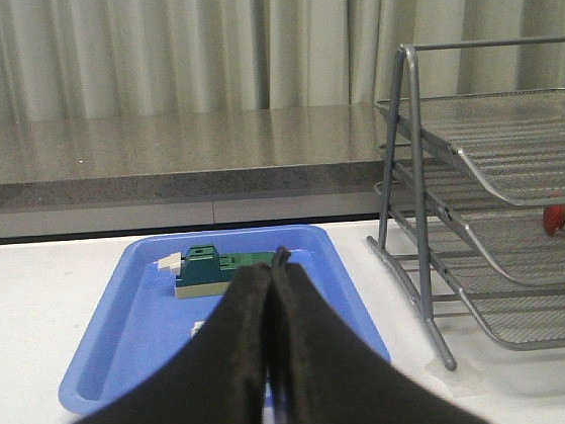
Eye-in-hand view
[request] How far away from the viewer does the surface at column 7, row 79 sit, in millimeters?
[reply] 1210 millimeters
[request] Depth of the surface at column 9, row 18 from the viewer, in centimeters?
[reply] 114.9 centimeters
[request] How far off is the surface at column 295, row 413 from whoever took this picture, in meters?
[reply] 0.071 meters
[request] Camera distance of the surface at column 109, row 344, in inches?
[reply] 18.6 inches
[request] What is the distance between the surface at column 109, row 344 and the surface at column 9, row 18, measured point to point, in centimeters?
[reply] 101.9 centimeters
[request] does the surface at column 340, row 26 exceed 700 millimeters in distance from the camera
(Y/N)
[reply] Y
